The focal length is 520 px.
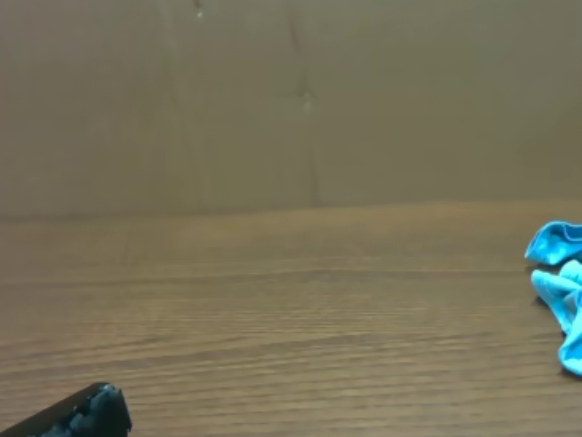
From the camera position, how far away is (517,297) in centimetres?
41.5

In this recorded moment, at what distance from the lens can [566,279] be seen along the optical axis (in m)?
0.372

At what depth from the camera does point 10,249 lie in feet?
2.187

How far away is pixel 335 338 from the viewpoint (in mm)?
409

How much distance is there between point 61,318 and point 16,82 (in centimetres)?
31.5

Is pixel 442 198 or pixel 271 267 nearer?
pixel 271 267

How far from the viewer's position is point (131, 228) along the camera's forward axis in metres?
0.671

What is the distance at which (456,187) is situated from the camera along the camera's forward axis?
1.968ft

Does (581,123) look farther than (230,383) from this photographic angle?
Yes

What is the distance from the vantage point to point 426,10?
0.525m

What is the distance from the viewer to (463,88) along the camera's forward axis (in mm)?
550

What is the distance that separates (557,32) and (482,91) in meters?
0.095

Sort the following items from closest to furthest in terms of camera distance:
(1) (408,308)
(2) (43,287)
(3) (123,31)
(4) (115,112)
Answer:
1. (1) (408,308)
2. (2) (43,287)
3. (3) (123,31)
4. (4) (115,112)

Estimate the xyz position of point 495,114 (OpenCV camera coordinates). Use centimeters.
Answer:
(22.9, -11.7, 55.4)

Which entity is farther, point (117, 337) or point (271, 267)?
point (271, 267)

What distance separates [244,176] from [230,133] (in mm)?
55

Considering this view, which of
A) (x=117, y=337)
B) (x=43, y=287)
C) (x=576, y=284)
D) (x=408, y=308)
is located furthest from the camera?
(x=43, y=287)

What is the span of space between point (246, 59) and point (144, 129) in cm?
15.7

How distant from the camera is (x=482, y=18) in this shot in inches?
20.32

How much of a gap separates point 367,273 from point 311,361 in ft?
0.417

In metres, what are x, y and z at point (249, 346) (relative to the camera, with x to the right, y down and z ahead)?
(-0.031, 0.102, 0.417)

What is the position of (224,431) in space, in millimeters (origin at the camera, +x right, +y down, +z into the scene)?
(-42, 138, 342)

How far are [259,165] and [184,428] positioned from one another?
0.355 meters
